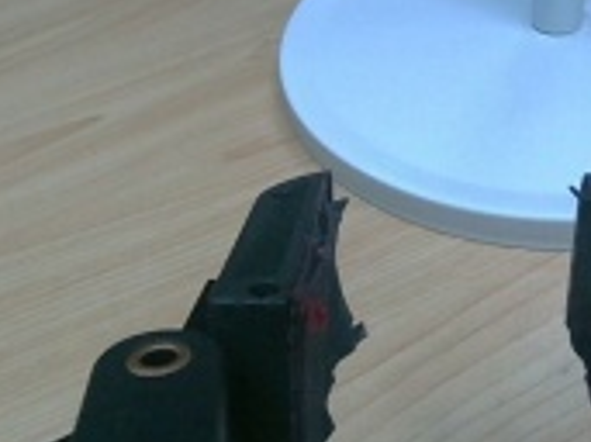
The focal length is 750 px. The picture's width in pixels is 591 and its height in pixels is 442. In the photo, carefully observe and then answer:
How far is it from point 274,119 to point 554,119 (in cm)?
10.2

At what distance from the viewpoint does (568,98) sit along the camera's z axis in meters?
0.241

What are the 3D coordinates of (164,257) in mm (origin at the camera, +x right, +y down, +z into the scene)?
(-40, 11, 241)

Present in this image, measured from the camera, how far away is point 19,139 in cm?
30.3

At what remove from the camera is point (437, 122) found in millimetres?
244

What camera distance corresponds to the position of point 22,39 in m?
0.360

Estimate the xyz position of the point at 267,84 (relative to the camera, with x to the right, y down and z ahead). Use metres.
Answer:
(-0.010, -0.053, 0.297)

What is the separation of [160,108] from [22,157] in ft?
0.176

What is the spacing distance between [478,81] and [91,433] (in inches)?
8.53

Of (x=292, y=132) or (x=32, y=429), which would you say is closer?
(x=32, y=429)

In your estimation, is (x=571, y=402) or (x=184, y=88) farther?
(x=184, y=88)

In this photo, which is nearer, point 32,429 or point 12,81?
point 32,429

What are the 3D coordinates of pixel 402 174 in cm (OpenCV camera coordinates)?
(3.4, -1.4, 22.9)

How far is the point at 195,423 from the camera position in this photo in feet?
0.214

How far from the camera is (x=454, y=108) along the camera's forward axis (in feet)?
0.812

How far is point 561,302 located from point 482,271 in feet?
0.080

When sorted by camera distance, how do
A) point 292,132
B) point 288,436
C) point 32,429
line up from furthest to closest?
point 292,132 → point 32,429 → point 288,436

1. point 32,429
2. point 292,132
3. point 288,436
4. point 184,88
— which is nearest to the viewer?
point 288,436

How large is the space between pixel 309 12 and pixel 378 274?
13.4cm

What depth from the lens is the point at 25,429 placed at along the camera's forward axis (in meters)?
0.207

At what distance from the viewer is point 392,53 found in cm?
27.6

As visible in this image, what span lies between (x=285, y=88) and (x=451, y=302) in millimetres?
107

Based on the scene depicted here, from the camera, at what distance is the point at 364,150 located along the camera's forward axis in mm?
240
